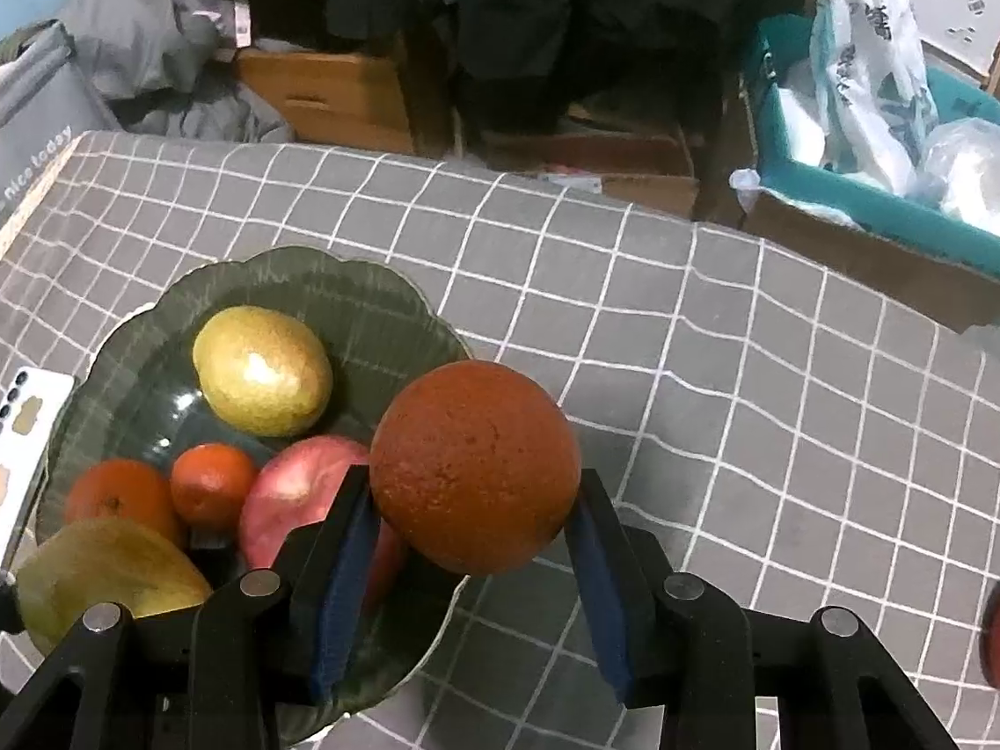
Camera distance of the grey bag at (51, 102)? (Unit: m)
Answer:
0.392
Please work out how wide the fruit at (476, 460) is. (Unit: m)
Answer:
0.042
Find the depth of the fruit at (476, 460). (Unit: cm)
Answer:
9.6
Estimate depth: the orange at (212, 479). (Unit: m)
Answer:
0.226
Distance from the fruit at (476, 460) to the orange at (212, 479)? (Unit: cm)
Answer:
18.1
